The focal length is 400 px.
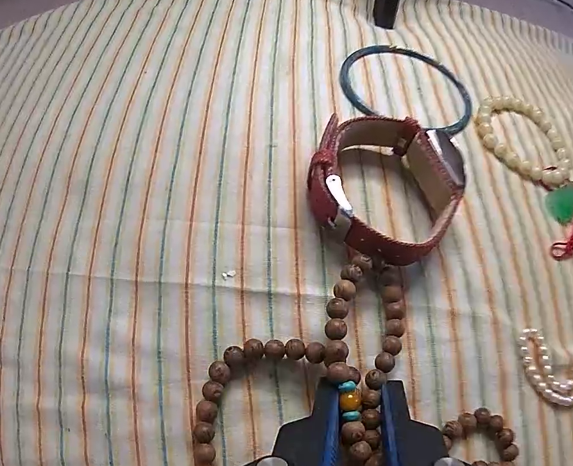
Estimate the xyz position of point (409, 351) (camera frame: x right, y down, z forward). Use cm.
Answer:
(4.1, 4.0, 12.5)

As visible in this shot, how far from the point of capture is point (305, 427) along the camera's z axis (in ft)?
0.29

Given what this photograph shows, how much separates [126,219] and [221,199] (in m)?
0.04

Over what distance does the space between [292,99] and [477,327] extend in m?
0.12

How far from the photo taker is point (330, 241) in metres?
0.14

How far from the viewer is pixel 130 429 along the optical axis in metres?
0.11

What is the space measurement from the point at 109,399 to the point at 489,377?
13.3cm

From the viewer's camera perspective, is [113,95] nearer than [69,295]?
No

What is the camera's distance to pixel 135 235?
13.6 cm

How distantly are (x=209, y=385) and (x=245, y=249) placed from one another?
48mm

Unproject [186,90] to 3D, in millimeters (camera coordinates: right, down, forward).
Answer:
(-47, -66, 171)

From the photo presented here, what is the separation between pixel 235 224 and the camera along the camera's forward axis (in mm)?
141

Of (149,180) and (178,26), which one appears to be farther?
(178,26)

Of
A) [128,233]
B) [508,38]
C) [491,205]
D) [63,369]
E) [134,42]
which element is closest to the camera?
[63,369]

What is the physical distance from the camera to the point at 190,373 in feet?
0.38

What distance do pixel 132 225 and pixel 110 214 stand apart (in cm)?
1.1

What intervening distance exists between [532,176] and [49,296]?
218mm

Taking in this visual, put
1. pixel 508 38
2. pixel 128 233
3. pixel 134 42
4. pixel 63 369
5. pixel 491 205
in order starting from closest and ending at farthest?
1. pixel 63 369
2. pixel 128 233
3. pixel 491 205
4. pixel 134 42
5. pixel 508 38

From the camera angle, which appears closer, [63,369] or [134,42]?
[63,369]

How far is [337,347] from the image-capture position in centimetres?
11.7

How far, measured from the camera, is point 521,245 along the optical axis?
15.0 centimetres

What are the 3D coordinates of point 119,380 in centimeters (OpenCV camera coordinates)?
(-5.6, 4.5, 11.3)

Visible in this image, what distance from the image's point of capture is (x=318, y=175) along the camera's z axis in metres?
0.13
